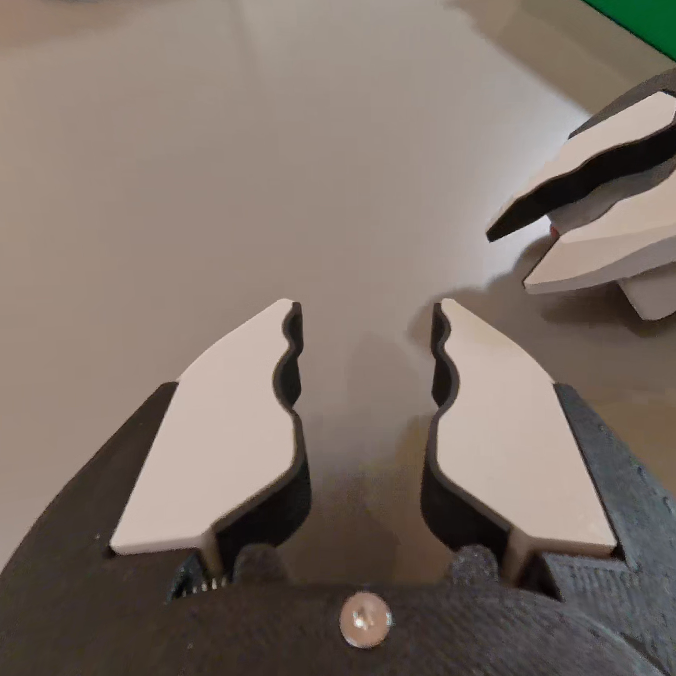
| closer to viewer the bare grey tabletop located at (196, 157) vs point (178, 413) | point (178, 413) |
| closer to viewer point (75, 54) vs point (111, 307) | point (111, 307) |
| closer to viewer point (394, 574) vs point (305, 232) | point (394, 574) |
